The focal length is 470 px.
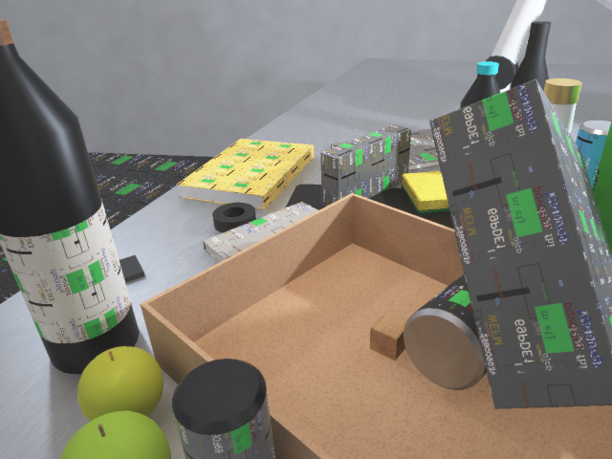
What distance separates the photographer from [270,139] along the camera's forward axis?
1033 millimetres

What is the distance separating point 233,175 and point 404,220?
0.353 meters

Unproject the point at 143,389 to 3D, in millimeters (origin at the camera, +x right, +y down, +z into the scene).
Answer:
(-131, 129, 383)

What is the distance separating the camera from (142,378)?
385 millimetres

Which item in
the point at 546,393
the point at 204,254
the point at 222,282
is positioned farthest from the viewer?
the point at 204,254

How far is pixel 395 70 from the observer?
157.8 centimetres

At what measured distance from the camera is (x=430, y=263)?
1.830ft

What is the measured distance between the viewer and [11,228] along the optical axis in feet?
1.247

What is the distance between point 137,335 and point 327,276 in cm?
22.5

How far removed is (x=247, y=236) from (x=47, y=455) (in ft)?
1.115

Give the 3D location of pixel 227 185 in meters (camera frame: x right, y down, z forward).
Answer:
(-0.128, -0.071, 0.771)

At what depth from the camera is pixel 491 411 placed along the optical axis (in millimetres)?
400

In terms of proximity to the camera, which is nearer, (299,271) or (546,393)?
(546,393)

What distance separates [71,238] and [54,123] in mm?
95

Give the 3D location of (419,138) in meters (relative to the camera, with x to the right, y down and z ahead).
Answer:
(0.231, -0.186, 0.968)

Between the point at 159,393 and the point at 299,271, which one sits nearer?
the point at 159,393

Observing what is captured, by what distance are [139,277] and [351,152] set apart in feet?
1.118

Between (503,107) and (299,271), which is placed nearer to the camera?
(503,107)

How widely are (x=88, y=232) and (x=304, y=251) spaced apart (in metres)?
0.248

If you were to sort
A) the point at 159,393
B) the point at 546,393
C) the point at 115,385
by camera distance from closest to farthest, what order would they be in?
1. the point at 546,393
2. the point at 115,385
3. the point at 159,393

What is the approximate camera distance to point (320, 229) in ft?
1.907

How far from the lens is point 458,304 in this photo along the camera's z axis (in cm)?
39.4

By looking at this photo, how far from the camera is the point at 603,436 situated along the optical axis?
37.6 centimetres
